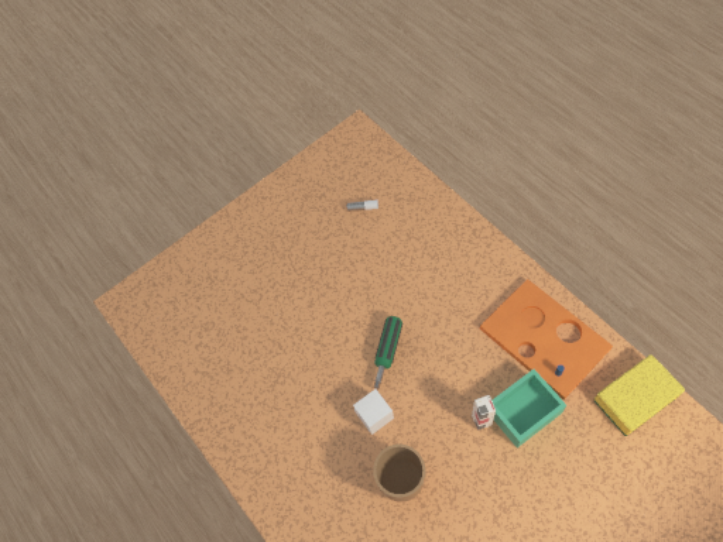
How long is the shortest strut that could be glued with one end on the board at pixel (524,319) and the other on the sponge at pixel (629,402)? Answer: 3 centimetres.
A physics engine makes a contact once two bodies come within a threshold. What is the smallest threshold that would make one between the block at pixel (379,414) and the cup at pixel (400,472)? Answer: 4 centimetres.
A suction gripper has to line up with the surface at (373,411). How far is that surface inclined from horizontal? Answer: 1°.
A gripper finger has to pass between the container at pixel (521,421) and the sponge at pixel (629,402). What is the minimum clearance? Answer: 5 centimetres.
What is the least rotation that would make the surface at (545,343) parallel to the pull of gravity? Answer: 90°.
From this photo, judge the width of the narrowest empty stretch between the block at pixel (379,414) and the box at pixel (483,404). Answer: 11 centimetres.
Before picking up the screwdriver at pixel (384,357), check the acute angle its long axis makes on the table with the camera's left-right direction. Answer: 75°.
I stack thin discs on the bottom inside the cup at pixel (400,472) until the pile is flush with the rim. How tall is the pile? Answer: 6 centimetres.
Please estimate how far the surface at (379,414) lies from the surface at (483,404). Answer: 14 centimetres.
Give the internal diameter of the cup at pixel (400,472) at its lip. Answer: 6 centimetres.
